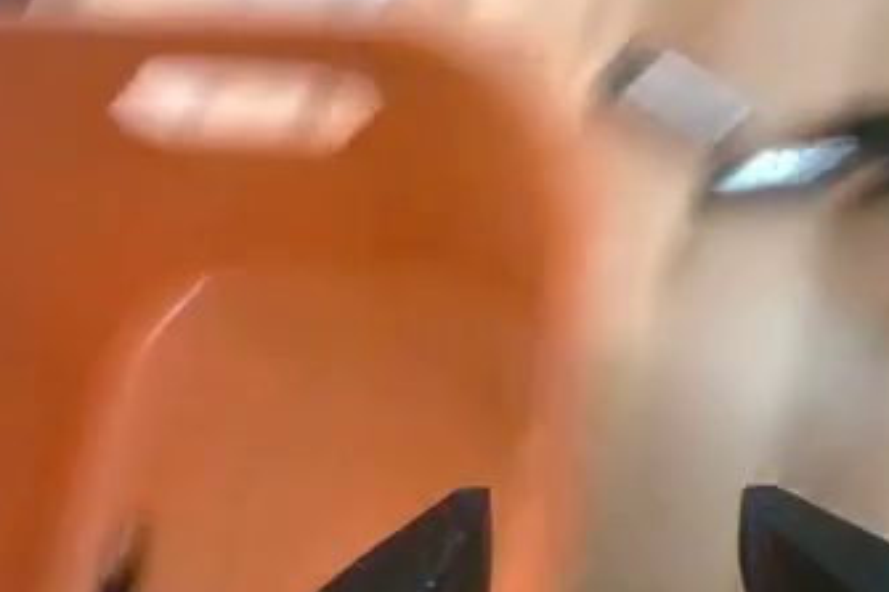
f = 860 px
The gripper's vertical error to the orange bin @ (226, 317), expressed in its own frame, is 25 mm down.
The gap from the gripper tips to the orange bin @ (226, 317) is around 224 mm.
